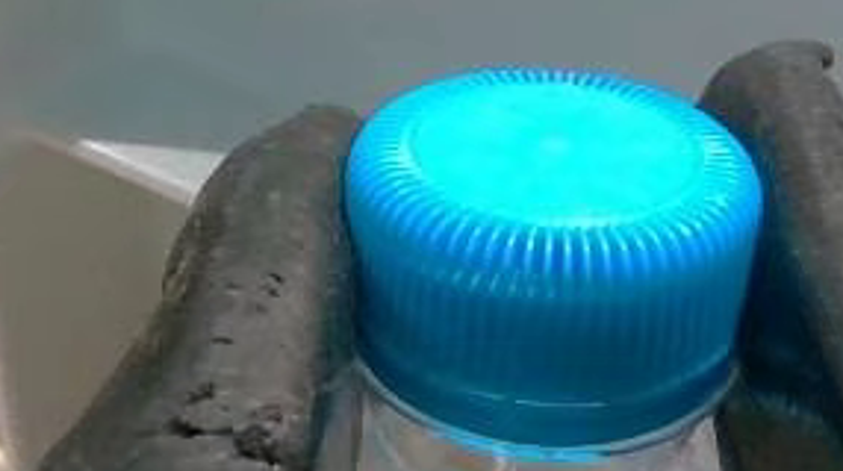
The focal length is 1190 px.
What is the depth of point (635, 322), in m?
0.075
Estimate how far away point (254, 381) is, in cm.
6.4
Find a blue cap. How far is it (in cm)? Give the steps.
Location: (552, 242)
Opposite edges: (353, 247), (750, 270)
Size in pixels = √((750 − 353)² + (270 − 247)²) = 398 px
Actual size ≈ 2.7 cm
Depth = focal length × actual size ÷ size in pixels = 1190 × 2.7 ÷ 398 = 8.1 cm
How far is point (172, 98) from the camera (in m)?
0.433
